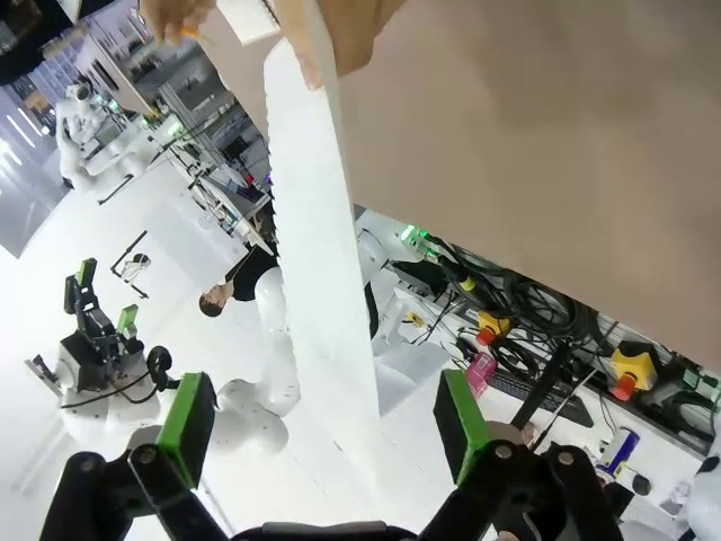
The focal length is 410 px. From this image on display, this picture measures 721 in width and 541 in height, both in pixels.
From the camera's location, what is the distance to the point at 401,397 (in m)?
0.99

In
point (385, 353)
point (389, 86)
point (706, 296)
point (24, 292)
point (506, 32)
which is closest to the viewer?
point (506, 32)

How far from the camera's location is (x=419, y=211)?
57.6 centimetres

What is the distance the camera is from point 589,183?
29.8 cm

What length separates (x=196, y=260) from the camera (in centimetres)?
238.1

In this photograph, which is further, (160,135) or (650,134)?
(160,135)

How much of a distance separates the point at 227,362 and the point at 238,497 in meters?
1.12

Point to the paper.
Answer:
[321, 259]

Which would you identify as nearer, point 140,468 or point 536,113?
point 140,468

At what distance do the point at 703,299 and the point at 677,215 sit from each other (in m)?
0.10

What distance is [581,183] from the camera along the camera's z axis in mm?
304

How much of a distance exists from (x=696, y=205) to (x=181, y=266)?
2.55 m

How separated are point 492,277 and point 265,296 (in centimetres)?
48.6

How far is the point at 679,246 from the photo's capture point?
26.1 cm

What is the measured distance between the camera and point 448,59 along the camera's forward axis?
30.4 centimetres

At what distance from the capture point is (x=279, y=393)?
3.003 ft

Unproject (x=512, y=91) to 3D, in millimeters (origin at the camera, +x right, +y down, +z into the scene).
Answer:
(119, -149, 286)

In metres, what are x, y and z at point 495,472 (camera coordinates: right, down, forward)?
(0.032, 0.046, 0.087)
